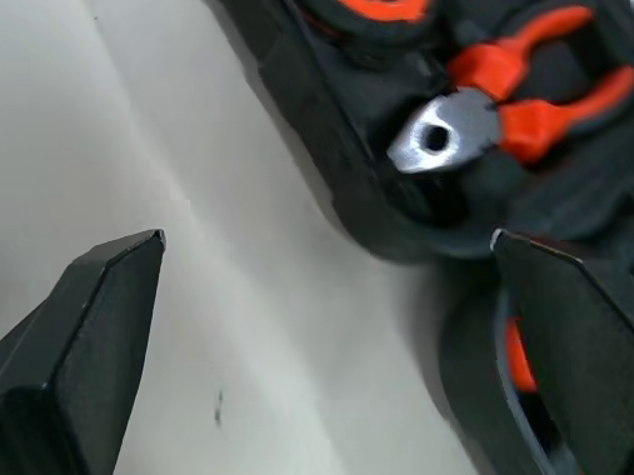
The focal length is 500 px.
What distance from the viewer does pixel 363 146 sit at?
133 mm

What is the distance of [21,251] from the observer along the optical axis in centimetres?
10.9

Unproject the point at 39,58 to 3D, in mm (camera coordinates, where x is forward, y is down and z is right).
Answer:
(123, -47, -72)

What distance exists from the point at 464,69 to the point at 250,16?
0.072 metres

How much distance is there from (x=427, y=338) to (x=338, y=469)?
4.7 cm

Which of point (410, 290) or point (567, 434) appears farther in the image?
point (410, 290)

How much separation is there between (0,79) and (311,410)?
116 mm

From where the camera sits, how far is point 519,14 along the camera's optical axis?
18.0 cm

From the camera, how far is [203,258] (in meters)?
0.129

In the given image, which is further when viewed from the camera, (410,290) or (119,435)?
(410,290)

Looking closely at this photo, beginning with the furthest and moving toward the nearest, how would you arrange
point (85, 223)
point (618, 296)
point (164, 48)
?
point (164, 48), point (85, 223), point (618, 296)

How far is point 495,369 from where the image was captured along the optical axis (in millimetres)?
131

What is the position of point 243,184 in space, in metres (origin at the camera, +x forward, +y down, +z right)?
(0.139, -0.015, -0.021)

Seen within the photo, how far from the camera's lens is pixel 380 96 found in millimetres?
141

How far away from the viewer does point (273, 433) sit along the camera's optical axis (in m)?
0.124

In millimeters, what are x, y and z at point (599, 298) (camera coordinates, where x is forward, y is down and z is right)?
(74, 9, 41)

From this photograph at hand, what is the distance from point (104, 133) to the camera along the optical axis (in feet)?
0.411

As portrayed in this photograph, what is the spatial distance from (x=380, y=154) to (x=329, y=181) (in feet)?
0.056

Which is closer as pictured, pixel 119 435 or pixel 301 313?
pixel 119 435

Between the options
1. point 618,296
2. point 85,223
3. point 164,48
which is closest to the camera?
point 618,296

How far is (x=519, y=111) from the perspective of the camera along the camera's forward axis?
16.5 centimetres

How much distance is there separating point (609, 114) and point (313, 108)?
0.387 ft

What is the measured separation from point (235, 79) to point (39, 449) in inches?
4.52
